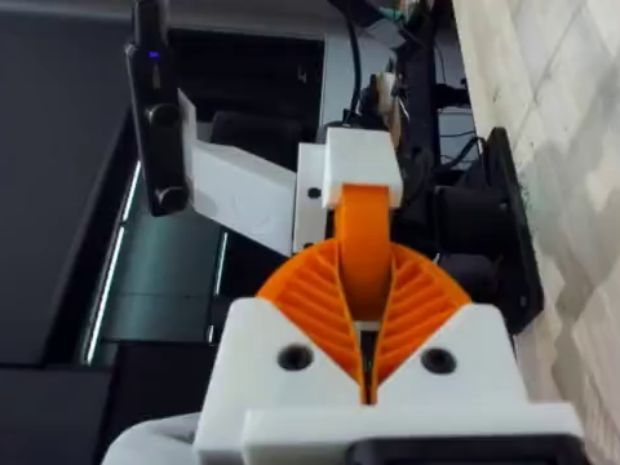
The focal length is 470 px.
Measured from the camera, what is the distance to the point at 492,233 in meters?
0.411

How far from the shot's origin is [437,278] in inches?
5.39

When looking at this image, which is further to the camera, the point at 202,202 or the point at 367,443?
the point at 202,202

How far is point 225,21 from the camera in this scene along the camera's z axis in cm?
322.7

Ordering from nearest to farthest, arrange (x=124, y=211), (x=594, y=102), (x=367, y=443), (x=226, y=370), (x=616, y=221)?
(x=367, y=443), (x=226, y=370), (x=616, y=221), (x=594, y=102), (x=124, y=211)

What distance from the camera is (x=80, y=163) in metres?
2.610

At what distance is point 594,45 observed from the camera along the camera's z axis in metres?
0.314

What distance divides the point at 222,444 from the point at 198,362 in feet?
5.853

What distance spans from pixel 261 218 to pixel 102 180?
8.174 feet

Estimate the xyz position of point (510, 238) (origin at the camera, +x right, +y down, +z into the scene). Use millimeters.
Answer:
(179, 5, 407)

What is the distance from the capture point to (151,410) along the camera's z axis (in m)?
1.732

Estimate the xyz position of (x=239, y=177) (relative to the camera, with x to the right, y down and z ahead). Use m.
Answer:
(-0.047, -0.037, 0.324)

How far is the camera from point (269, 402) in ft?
0.324

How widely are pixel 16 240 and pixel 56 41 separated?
129.9 centimetres

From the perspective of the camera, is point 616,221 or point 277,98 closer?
point 616,221

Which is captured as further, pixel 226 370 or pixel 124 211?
pixel 124 211

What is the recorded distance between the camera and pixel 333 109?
3.075m

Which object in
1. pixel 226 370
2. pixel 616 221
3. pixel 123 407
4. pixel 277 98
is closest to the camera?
pixel 226 370

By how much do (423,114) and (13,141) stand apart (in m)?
2.531

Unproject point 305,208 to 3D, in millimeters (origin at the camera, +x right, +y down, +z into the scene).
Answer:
(-2, -14, 270)

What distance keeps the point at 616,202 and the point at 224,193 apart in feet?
0.850

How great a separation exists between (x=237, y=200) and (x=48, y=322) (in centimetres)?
227.2

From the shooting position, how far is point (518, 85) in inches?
17.47
